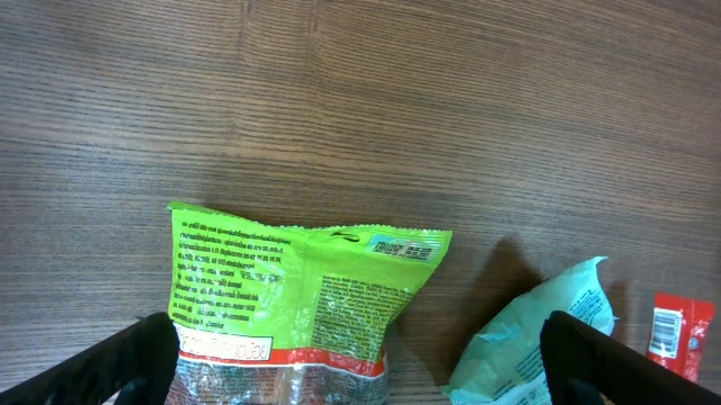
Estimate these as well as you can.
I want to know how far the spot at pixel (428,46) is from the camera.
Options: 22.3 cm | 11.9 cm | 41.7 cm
22.3 cm
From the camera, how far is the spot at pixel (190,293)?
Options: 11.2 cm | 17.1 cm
17.1 cm
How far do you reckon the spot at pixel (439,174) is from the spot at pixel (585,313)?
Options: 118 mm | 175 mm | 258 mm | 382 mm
118 mm
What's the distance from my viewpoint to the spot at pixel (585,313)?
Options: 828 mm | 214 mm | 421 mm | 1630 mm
214 mm
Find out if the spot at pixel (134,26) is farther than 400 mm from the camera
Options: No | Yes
No
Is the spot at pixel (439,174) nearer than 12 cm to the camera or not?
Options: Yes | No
No
